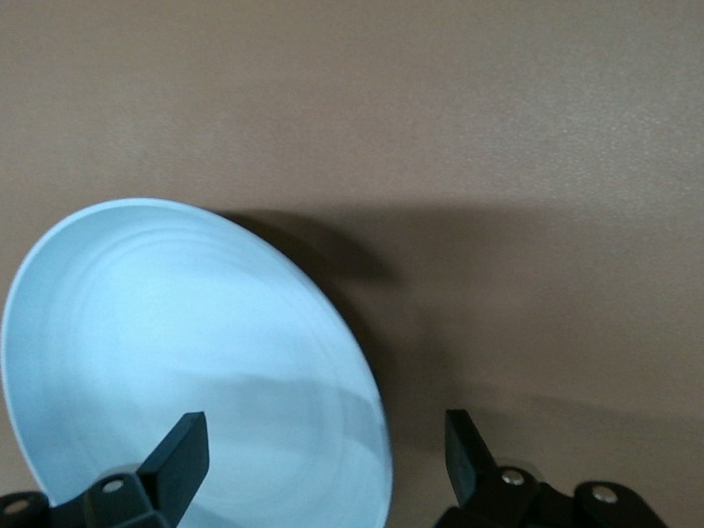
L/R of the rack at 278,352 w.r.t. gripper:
no rack in this image
